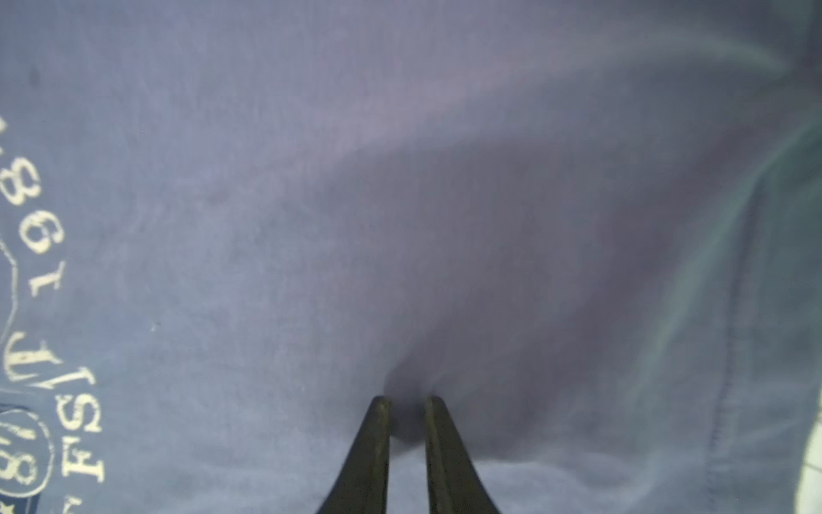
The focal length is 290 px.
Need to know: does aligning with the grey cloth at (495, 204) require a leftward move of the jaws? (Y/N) N
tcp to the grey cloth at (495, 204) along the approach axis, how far It's 26 millimetres.
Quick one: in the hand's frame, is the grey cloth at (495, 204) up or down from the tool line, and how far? The grey cloth at (495, 204) is 58 millimetres up.
